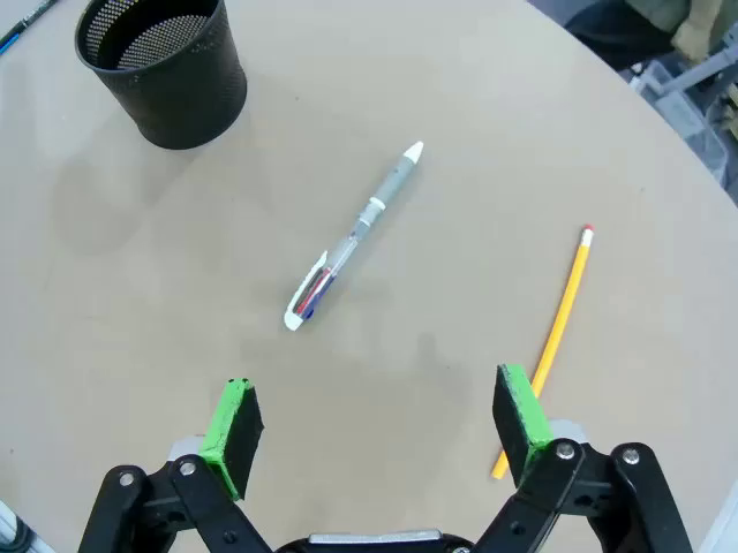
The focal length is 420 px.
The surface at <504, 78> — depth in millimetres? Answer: From the lens, the surface at <504, 78> is about 281 mm away.
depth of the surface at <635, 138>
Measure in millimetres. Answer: The surface at <635, 138> appears at a camera distance of 297 mm.
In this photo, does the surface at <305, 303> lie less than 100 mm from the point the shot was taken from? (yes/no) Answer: no
